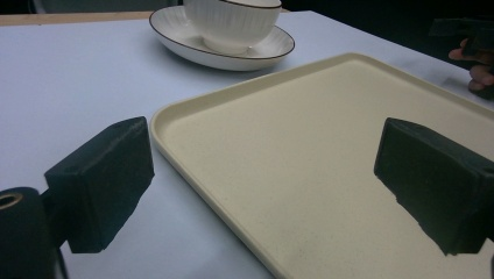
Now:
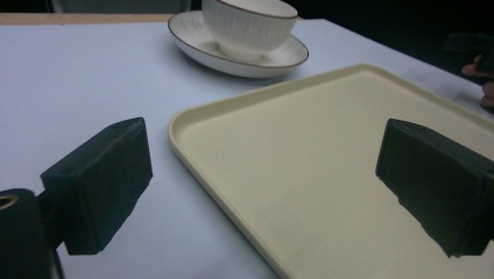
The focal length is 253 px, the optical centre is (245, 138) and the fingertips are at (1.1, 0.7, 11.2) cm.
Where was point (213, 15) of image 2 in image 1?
[195, 9]
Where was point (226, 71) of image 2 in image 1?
[211, 65]
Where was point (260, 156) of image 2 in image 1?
[248, 150]
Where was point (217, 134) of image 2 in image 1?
[202, 129]
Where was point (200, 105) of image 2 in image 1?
[184, 99]
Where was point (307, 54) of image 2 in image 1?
[293, 44]
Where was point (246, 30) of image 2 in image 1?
[229, 23]
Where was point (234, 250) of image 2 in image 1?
[229, 253]
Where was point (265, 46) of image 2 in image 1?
[250, 38]
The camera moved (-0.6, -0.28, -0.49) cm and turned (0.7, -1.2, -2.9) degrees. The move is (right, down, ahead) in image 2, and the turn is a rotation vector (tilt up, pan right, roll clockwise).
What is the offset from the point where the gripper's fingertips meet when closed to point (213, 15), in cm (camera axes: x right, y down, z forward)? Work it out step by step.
In image 1: (195, 9)
Lens distortion: small
Corrected for the turn = (195, 9) rotated by (-0.7, 1.2, 2.9) degrees = (207, 11)
Disparity in x = 207 - 213 = -6 px, too small to triangulate
Estimated depth ≈ 27.1 cm
Right of the camera = (x - centre x) × depth / focal length = (213 - 245) × 27.1 / 253 = -3.4 cm
Down from the camera = (y - centre y) × depth / focal length = (15 - 138) × 27.1 / 253 = -13.2 cm
From the fingertips = (right, down, depth) - fingertips = (-3.4, -13.2, 27.1) - (1.1, 0.7, 11.2) = (-4.5, -13.9, 15.9) cm
Is that point where the fingertips would close? no
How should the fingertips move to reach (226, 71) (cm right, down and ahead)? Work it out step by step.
In image 1: (211, 65)
Lens distortion: small
Corrected for the turn = (211, 65) rotated by (-0.7, 1.2, 2.9) degrees = (220, 67)
Disparity in x = 220 - 226 = -6 px, too small to triangulate
Estimated depth ≈ 27.1 cm
Right of the camera = (x - centre x) × depth / focal length = (226 - 245) × 27.1 / 253 = -2.0 cm
Down from the camera = (y - centre y) × depth / focal length = (71 - 138) × 27.1 / 253 = -7.2 cm
From the fingertips = (right, down, depth) - fingertips = (-2.0, -7.2, 27.1) - (1.1, 0.7, 11.2) = (-3.1, -7.9, 15.9) cm
Is that point where the fingertips would close? no
